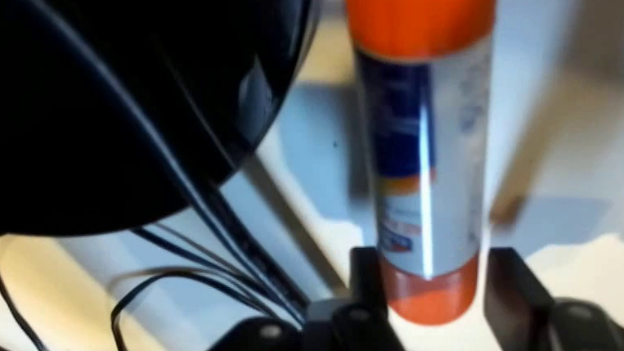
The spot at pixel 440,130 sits 11.0 cm from the camera.
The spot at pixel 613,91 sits 13.3 cm from the camera.
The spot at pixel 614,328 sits 12.0 cm from the camera.
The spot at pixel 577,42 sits 12.6 cm from the camera.
